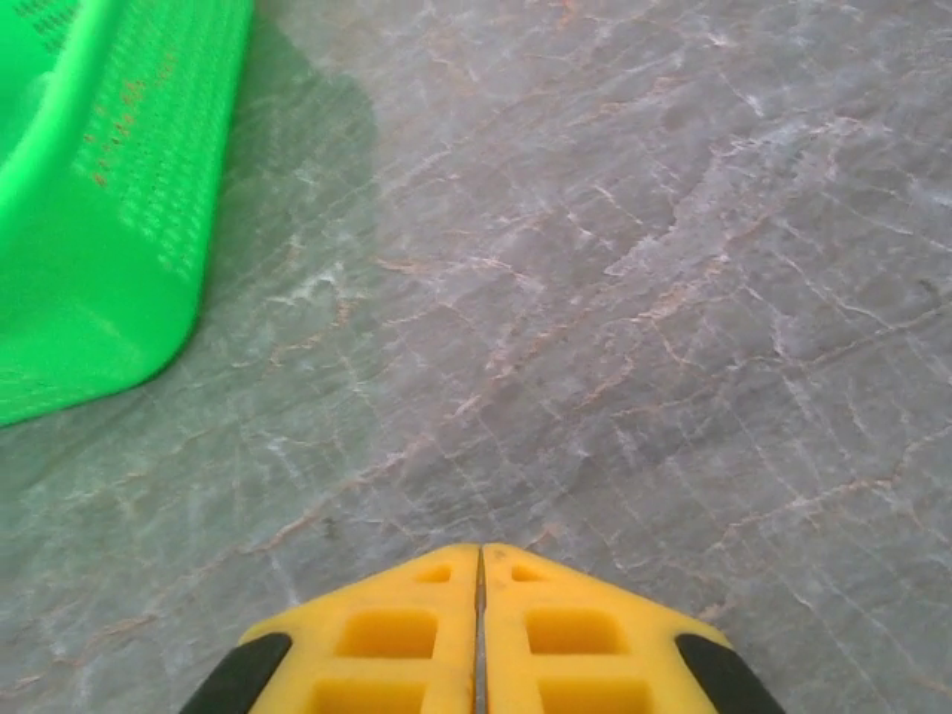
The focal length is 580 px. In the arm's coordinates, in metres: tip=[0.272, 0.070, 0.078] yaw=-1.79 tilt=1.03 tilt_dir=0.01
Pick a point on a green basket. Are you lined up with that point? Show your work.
Green basket: at (116, 88)
Where the gripper would land, going straight down: (577, 616)
Gap right in the image ≈ -0.133 m
Gap up in the image ≈ 0.169 m
Image right, in the arm's axes = (cos(yaw), sin(yaw)) = (cos(-1.79), sin(-1.79)) = (-0.217, -0.976)
Image up, in the arm's axes = (-sin(yaw), cos(yaw)) = (0.976, -0.217)
Move = gap right · image right + gap up · image up = -0.133 · (-0.217, -0.976) + 0.169 · (0.976, -0.217) = (0.194, 0.093) m
Goal = tip + move = (0.272, 0.070) + (0.194, 0.093) = (0.466, 0.163) m
Distance to move = √(0.194² + 0.093²) = 0.215 m
Lined up (within 0.02 m)? 0.215 ≥ 0.02, so no
